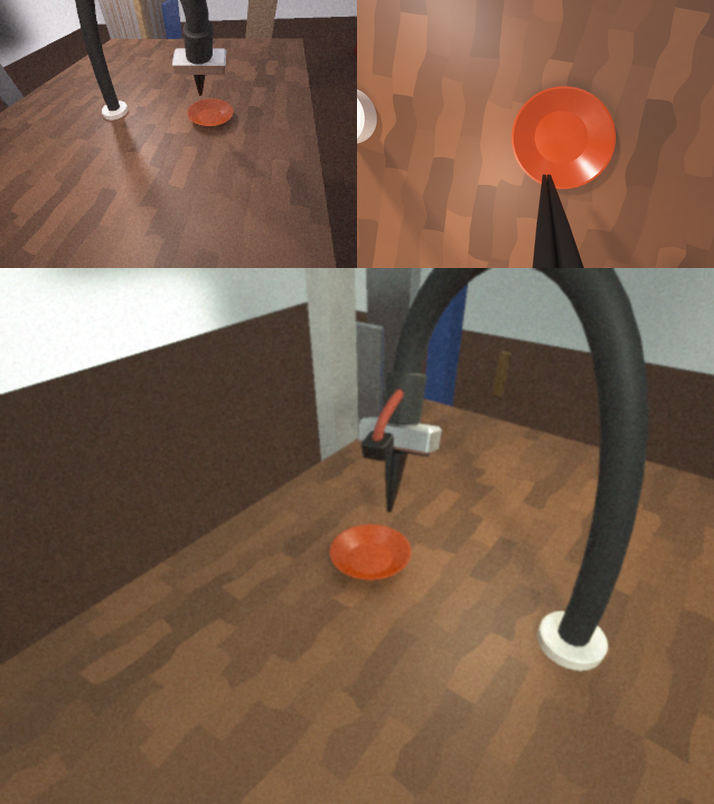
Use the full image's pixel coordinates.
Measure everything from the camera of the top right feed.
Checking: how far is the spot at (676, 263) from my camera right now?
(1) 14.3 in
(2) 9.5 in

2

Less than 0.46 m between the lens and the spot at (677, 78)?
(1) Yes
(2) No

1

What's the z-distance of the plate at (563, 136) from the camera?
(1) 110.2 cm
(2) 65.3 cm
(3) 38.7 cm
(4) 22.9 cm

4

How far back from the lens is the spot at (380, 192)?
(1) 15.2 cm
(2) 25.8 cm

2

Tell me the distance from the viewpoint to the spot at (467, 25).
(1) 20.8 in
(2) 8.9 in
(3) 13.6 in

2

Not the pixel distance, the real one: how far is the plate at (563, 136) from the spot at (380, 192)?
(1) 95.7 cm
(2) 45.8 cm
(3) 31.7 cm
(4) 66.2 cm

3

